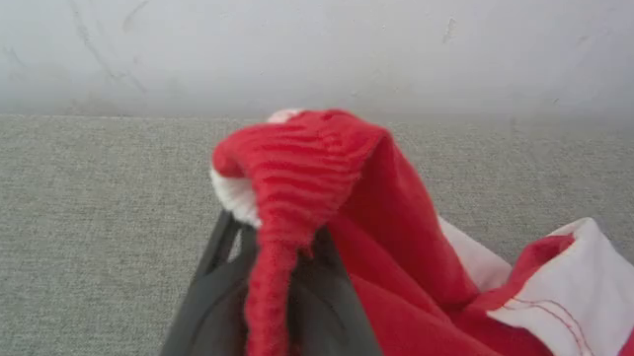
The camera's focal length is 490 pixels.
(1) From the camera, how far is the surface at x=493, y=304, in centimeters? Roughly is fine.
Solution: about 17cm
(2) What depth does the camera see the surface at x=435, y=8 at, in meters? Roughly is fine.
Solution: about 0.33m
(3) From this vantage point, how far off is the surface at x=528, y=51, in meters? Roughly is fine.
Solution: about 0.36m
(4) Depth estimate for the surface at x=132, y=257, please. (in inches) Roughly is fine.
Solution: about 8in
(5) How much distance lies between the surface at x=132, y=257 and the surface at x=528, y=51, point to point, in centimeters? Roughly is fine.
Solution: about 31cm
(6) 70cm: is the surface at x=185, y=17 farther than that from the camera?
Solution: nope
